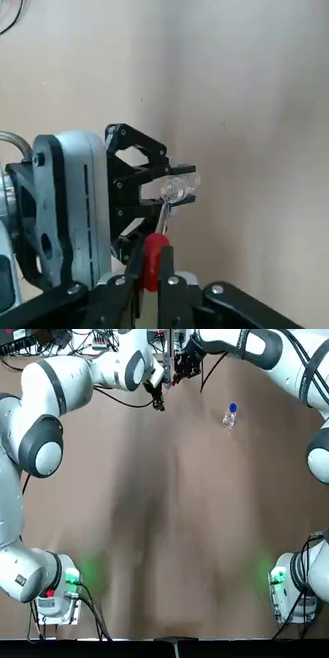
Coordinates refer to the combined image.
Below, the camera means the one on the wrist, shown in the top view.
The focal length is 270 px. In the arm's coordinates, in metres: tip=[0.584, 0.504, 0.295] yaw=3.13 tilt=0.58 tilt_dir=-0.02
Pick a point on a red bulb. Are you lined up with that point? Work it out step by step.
Red bulb: at (152, 255)
Going straight down, the gripper lands at: (270, 184)
Gap right in the image ≈ 0.007 m (as if seen from straight overhead; perspective puts the point's pixel left of the landing spot)
Gap up in the image ≈ 0.008 m (as if seen from straight overhead; perspective puts the point's pixel below the landing spot)
Image right, in the arm's axes = (cos(yaw), sin(yaw)) = (cos(3.13), sin(3.13)) = (-1.000, 0.012)
Image up, in the arm's axes = (-sin(yaw), cos(yaw)) = (-0.012, -1.000)
Move = gap right × image right + gap up × image up = 0.007 × (-1.000, 0.012) + 0.008 × (-0.012, -1.000) = (-0.007, -0.008) m
Goal = tip + move = (0.584, 0.504) + (-0.007, -0.008) = (0.577, 0.496) m
Length of the move = √((-0.007)² + (-0.008)²) = 0.011 m
Lined up (within 0.02 m)? 0.011 < 0.02, so yes
